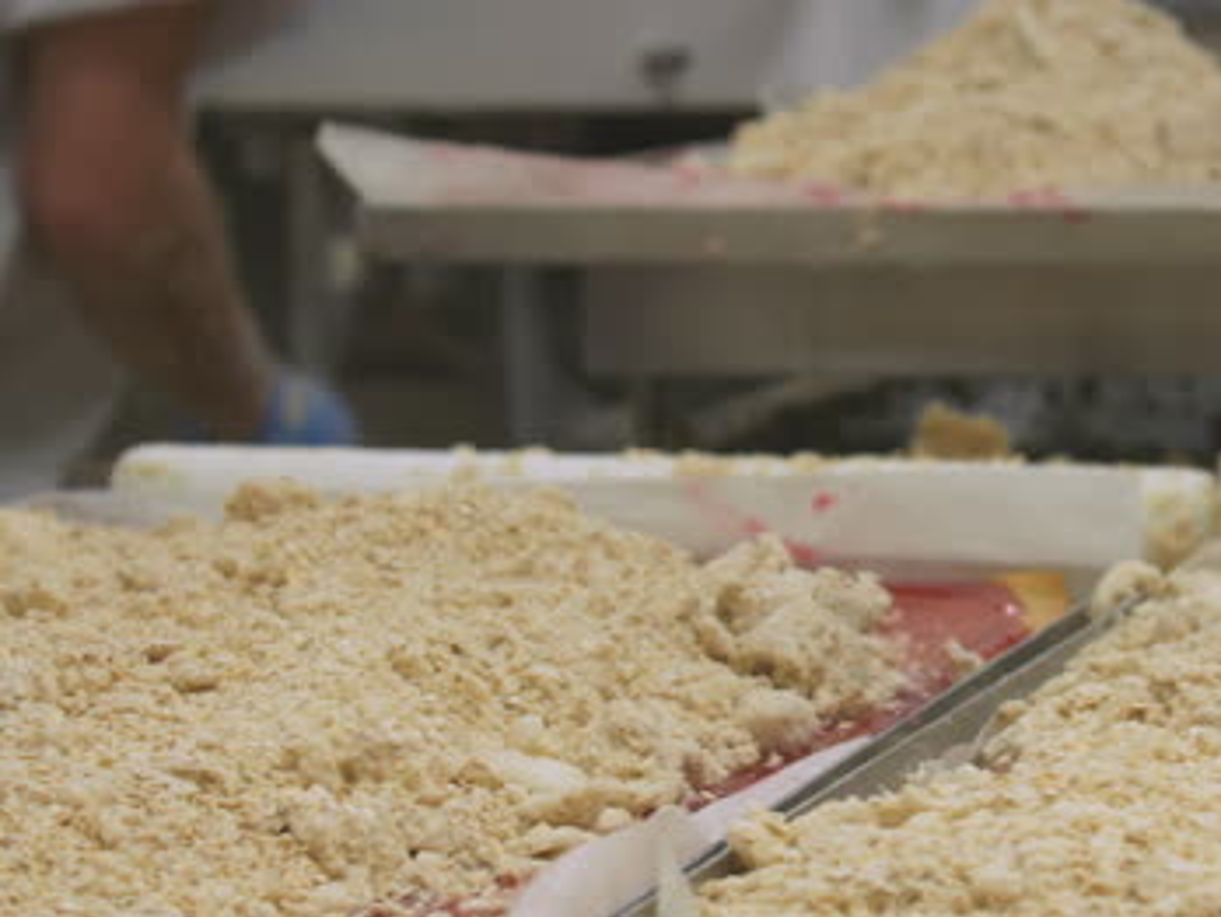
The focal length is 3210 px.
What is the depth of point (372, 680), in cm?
123.3
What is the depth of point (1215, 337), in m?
1.680
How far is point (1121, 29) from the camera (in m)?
1.848
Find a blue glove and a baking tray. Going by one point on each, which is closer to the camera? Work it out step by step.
Blue glove: at (306, 414), depth ≈ 210.8 cm
Baking tray: at (886, 229), depth ≈ 164.7 cm
Comparison: 164.7 < 210.8
Closer: baking tray
